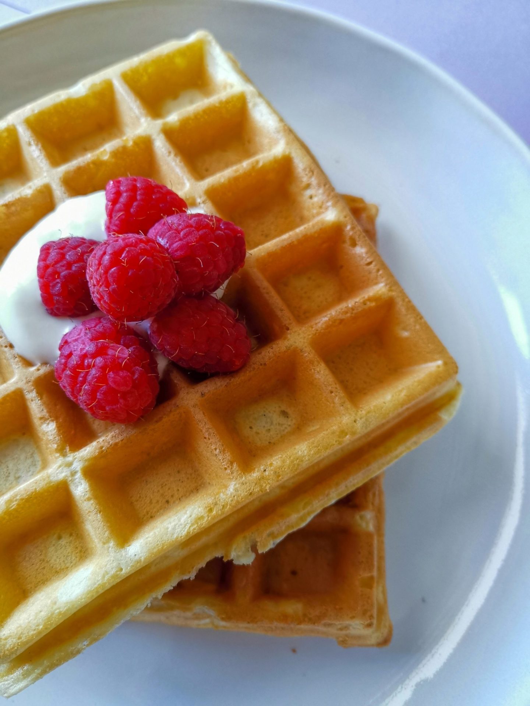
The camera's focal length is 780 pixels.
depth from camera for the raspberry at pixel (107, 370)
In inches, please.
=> 6.5 in
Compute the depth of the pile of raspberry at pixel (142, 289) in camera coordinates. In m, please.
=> 0.160 m
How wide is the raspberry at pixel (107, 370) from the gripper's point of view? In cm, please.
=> 2.0 cm
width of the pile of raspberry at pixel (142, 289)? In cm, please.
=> 5.0 cm
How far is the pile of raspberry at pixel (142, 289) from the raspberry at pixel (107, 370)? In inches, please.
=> 0.8 in
